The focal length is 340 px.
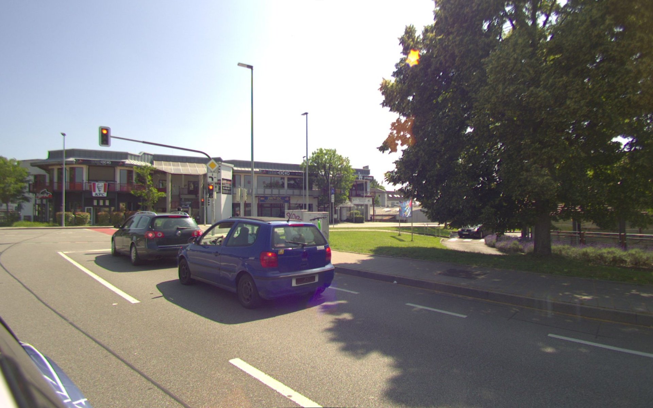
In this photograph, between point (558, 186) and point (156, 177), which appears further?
point (156, 177)

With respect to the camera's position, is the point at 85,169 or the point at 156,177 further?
the point at 156,177

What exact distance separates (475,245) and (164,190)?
125 ft

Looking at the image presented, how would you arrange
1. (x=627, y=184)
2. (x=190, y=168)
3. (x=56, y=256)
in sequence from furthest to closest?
(x=190, y=168) → (x=56, y=256) → (x=627, y=184)

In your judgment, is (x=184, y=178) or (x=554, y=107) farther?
(x=184, y=178)

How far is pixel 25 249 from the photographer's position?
13.5 meters

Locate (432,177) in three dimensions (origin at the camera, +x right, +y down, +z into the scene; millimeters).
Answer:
(3286, -728, 10019)

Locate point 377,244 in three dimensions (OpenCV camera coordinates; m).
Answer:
(2.23, 1.61, 13.52)

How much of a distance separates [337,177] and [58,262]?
4162cm

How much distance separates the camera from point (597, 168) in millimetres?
9708

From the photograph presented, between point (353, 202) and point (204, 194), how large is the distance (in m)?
23.5

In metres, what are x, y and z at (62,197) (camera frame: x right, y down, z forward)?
(-30.85, -0.65, 40.35)

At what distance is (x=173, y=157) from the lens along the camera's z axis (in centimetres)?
4765

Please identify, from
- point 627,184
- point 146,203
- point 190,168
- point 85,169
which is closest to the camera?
point 627,184

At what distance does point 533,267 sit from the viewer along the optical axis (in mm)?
7958

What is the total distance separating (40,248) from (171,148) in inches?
334

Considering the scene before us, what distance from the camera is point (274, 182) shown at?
59168 millimetres

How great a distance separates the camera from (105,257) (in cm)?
1134

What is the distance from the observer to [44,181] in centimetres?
4708

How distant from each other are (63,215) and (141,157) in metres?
12.7

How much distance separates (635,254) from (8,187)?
51.0 meters

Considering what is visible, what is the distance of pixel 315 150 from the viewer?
169ft

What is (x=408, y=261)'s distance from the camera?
31.3ft
